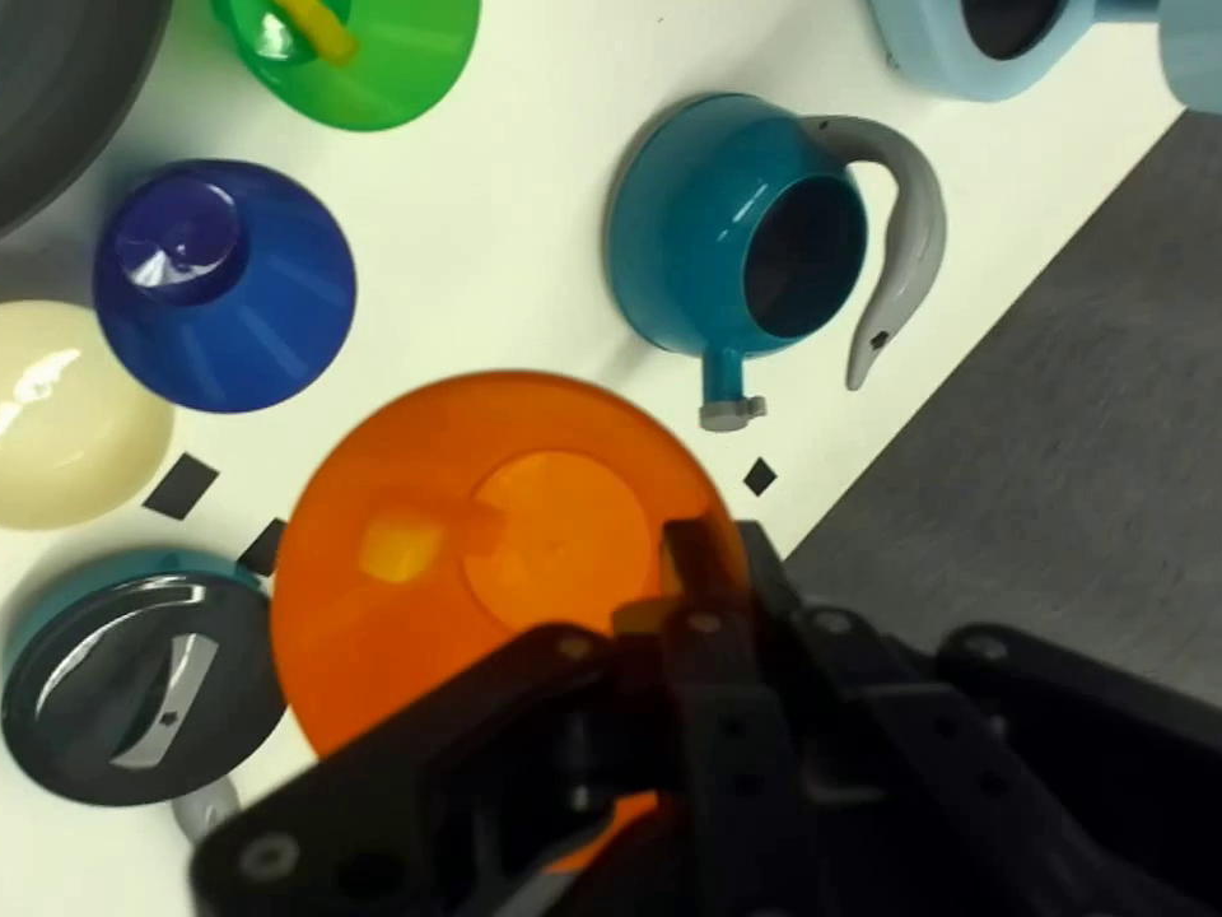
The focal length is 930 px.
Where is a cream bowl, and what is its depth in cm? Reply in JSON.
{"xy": [36, 414], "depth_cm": 32.9}
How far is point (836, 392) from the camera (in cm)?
59.0
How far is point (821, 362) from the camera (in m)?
0.570
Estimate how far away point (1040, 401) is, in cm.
109.9
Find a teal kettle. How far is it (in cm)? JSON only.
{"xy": [712, 229], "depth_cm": 41.1}
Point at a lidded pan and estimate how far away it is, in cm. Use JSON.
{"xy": [136, 687], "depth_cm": 39.7}
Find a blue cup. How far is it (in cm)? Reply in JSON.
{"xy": [227, 285], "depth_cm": 28.8}
